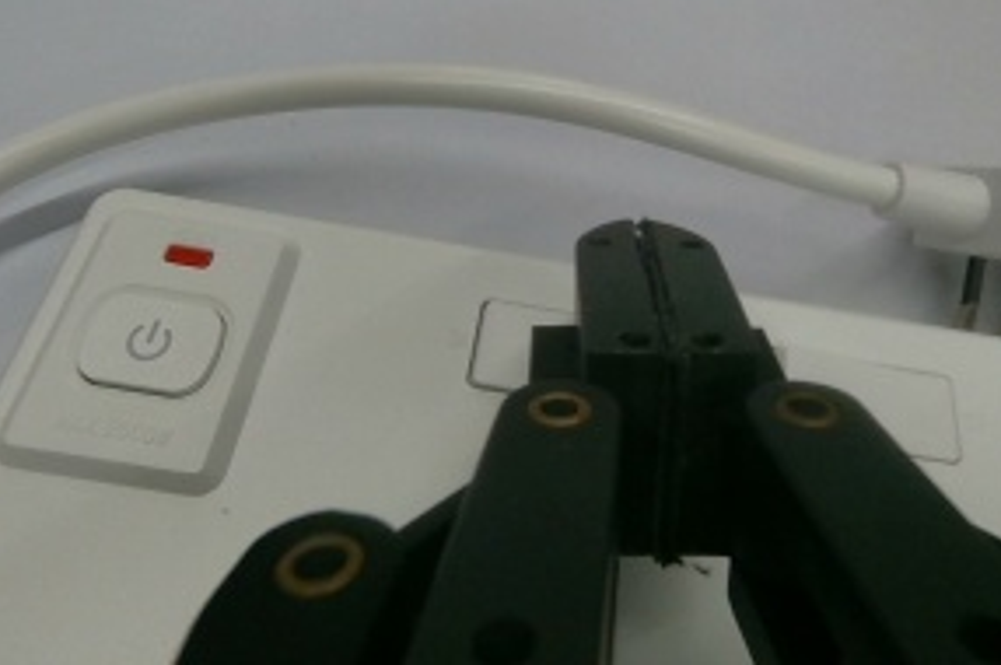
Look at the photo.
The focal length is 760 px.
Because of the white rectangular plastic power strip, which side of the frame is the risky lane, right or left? Left
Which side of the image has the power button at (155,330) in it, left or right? Left
